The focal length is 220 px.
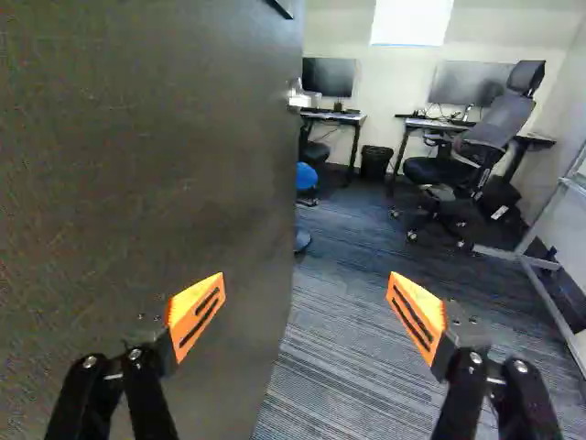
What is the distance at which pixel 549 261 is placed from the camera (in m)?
1.44

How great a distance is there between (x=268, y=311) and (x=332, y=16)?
9.830 ft

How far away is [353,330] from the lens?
108.9 centimetres

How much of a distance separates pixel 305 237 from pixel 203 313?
1430 mm

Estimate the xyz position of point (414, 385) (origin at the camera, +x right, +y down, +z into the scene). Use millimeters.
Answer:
(468, 647, 895)

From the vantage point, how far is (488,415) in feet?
2.65

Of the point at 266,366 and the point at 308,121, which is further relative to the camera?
the point at 308,121

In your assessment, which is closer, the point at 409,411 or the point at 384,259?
the point at 409,411

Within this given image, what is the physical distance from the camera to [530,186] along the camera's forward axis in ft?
6.45

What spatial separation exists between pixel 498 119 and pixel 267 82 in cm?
183.7

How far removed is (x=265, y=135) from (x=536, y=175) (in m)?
2.67

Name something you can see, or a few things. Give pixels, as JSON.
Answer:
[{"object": "door", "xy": [146, 184]}]

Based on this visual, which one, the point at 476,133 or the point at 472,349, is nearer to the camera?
the point at 472,349

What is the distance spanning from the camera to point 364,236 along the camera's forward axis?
1.78 m

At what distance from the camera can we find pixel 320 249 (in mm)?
1601

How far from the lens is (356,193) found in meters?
2.46

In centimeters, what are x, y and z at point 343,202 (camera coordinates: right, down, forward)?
(44.2, -28.3, 227.6)

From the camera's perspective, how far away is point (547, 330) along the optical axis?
1119mm
